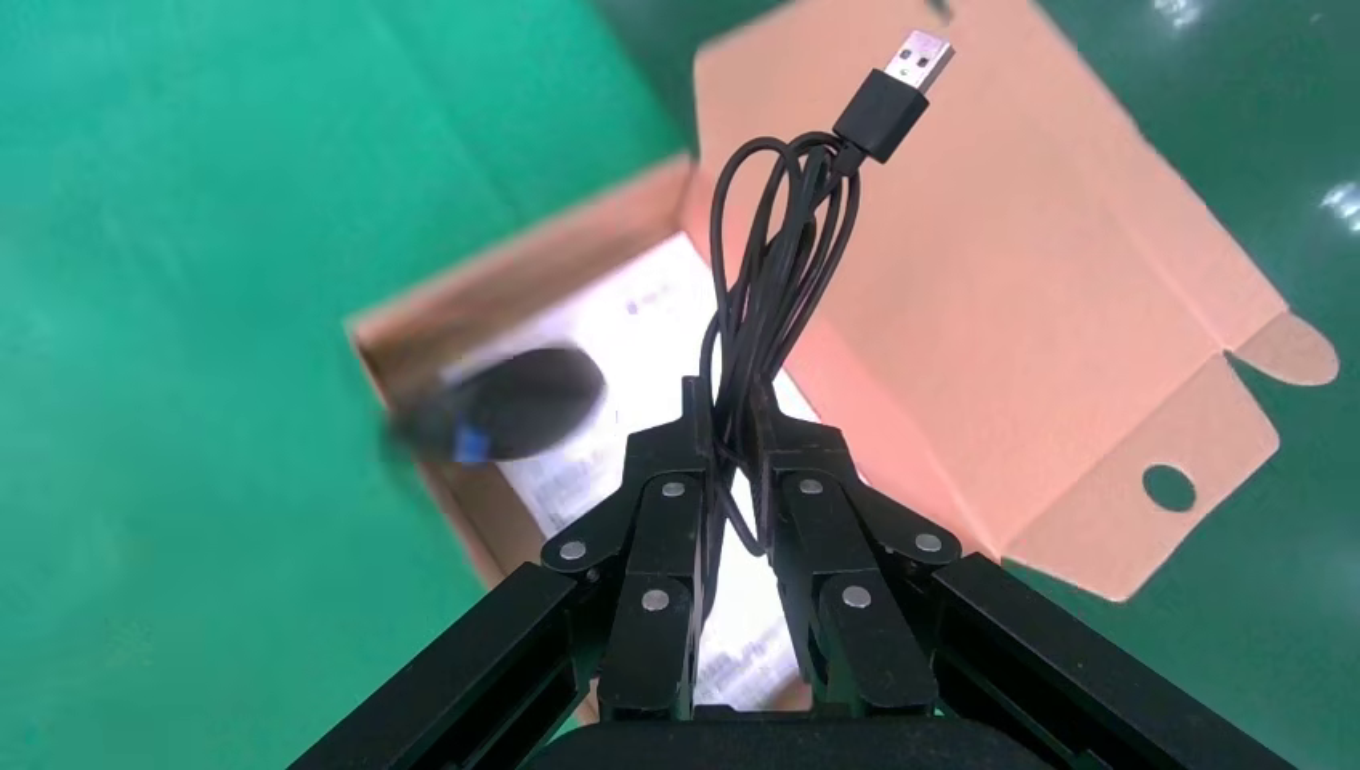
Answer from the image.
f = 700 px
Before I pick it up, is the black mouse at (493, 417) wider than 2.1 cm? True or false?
True
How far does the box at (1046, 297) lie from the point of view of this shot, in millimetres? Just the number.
359
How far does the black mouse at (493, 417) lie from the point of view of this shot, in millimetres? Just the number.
326
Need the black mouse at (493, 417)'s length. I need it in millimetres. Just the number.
92
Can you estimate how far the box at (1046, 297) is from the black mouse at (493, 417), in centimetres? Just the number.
28.4
